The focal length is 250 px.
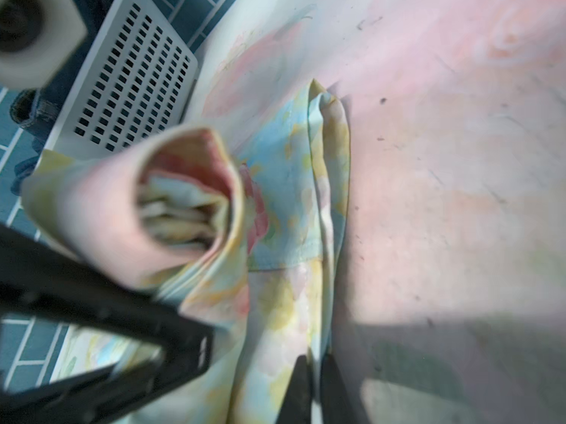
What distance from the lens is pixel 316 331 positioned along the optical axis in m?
0.10

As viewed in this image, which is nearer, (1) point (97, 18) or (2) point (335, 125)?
(2) point (335, 125)

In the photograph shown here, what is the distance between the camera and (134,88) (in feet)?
1.10

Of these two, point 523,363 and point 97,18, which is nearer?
point 523,363

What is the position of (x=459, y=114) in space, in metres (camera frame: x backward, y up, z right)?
(-0.090, 0.035, 0.067)

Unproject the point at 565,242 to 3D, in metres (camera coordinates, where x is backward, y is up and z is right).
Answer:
(-0.058, -0.007, 0.074)

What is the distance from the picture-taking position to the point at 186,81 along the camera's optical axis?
38.5 cm

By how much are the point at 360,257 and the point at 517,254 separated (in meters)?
0.05

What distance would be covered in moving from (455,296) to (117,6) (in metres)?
0.40

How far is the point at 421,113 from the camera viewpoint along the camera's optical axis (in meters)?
0.10

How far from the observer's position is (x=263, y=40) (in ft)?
0.86

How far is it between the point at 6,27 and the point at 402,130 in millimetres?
128

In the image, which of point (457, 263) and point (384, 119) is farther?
point (384, 119)

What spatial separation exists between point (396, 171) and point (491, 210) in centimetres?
3.7

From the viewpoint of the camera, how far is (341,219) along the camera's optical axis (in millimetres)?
112

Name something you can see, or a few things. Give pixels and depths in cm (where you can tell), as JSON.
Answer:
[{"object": "white perforated basket", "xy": [139, 75], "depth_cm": 33.3}, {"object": "cloth", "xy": [179, 204]}]

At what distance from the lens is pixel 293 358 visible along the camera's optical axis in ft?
0.34

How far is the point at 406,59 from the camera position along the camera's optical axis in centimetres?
11.8
